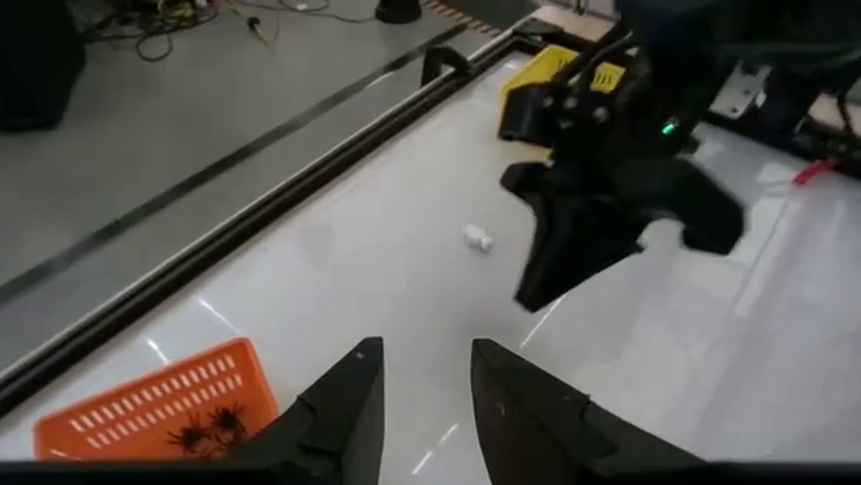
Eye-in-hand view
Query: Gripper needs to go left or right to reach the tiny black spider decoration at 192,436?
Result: left
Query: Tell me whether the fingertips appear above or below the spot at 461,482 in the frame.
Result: above
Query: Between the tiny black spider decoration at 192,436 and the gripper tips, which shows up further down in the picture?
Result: the tiny black spider decoration at 192,436
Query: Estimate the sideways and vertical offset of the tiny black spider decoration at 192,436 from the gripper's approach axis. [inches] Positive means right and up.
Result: (-6.3, -7.5)
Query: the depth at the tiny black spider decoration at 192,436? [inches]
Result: 14.8
